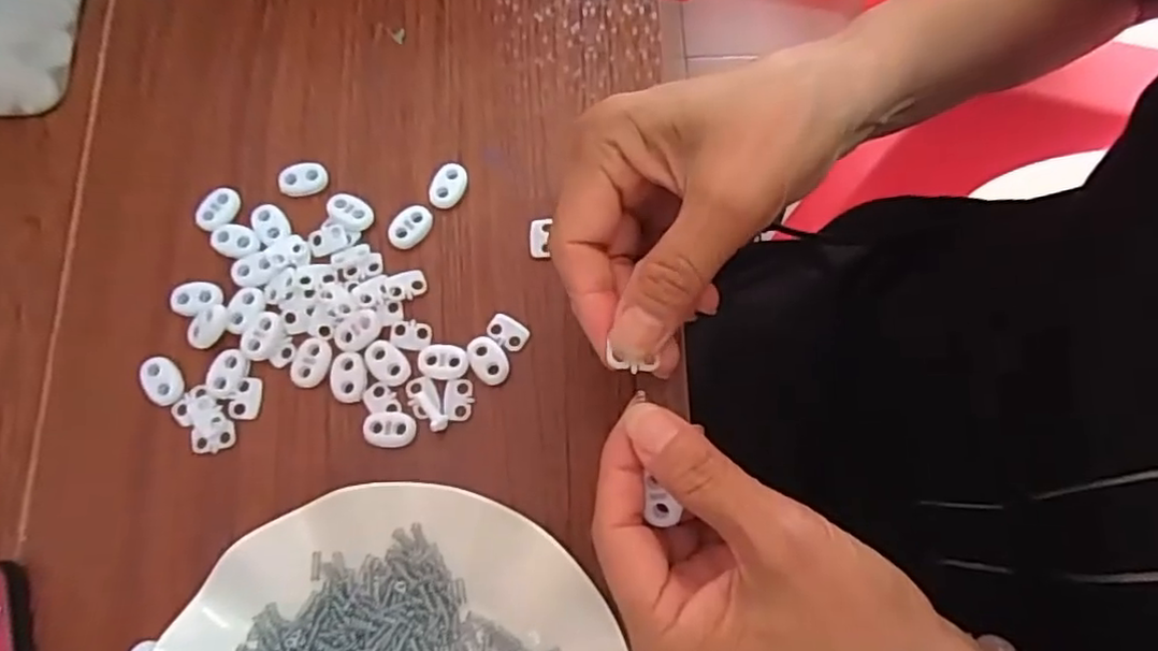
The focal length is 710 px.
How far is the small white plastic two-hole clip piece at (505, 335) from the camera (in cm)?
32.2
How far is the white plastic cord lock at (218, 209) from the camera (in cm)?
33.6
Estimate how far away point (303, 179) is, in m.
0.338
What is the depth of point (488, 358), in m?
0.315
